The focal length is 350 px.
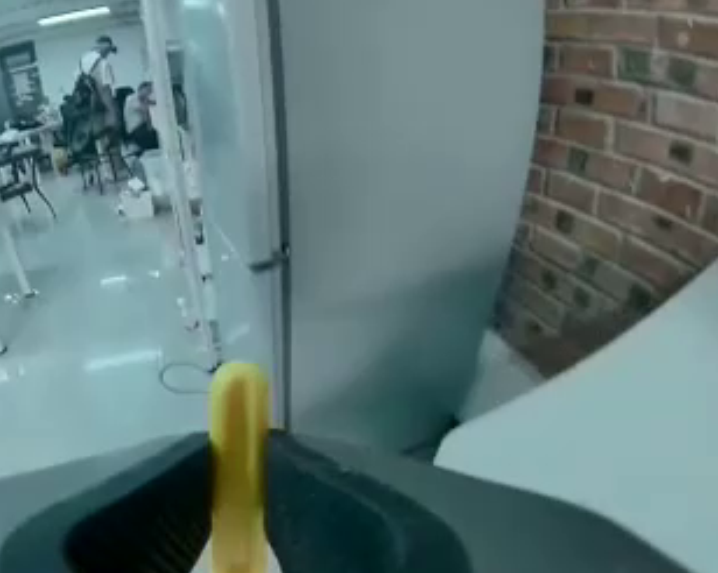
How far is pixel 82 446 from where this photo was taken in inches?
31.63

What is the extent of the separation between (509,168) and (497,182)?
0.04 meters

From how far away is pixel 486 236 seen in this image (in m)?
0.69

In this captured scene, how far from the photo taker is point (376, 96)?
43.3 cm

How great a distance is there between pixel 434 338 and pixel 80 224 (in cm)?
273.0

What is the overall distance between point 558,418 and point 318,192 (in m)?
0.36

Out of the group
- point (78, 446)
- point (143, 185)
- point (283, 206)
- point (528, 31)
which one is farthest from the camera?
point (143, 185)

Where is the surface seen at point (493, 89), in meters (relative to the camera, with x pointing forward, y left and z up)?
(0.535, -0.228, 0.304)

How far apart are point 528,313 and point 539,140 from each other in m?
0.37

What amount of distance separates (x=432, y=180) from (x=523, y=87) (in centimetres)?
24.8

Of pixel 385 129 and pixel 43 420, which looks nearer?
pixel 385 129

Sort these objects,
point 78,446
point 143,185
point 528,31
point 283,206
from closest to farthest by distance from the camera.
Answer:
1. point 283,206
2. point 528,31
3. point 78,446
4. point 143,185

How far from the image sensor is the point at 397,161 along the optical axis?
0.50 metres

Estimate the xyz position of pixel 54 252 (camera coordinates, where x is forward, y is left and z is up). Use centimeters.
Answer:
(174.4, 196.6, 21.0)

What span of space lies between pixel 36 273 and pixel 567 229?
2427 mm

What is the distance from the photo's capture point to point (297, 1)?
324 millimetres

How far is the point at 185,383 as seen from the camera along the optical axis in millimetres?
1101

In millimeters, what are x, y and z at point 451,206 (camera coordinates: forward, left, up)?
(599, -155, 130)

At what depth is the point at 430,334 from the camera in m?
0.75

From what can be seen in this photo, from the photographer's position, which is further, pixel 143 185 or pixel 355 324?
pixel 143 185

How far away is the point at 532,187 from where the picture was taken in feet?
2.45

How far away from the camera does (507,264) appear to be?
85.3cm

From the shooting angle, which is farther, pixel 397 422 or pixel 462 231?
pixel 397 422
